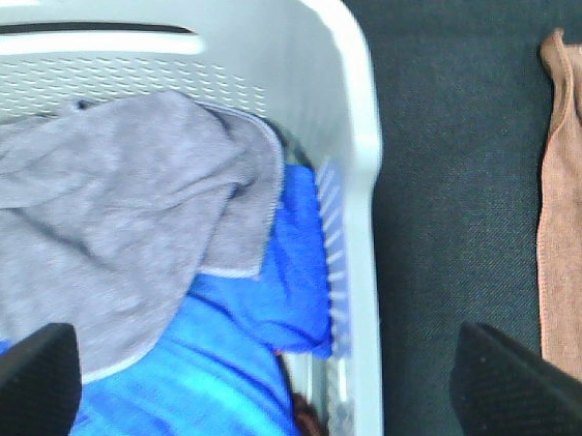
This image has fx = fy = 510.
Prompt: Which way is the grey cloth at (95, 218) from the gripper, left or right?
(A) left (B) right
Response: A

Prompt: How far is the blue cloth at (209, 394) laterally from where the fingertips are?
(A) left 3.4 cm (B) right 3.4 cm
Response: A

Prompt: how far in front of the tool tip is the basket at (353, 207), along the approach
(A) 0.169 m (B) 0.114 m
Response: B

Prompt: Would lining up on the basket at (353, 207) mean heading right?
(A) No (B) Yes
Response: B

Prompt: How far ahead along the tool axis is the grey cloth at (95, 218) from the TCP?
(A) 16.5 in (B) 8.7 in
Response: B

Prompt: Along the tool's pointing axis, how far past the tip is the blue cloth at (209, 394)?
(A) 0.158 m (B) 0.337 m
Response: A

